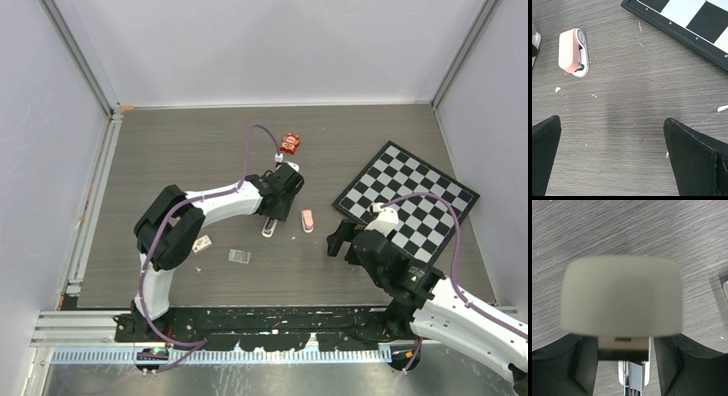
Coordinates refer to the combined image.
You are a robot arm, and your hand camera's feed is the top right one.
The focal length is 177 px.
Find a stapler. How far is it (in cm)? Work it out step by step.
Location: (573, 51)
Endpoints: (570, 30), (575, 76)
Span in the image = sqrt((575 - 570)**2 + (76 - 30)**2) = 46 px
Real span ~ 6.2 cm
Distance from the camera = focal length * real span / span in the image = 177 * 6.2 / 46 = 23.9 cm
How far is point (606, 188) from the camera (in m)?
0.24
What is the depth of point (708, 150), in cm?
8.0
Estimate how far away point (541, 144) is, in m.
0.11
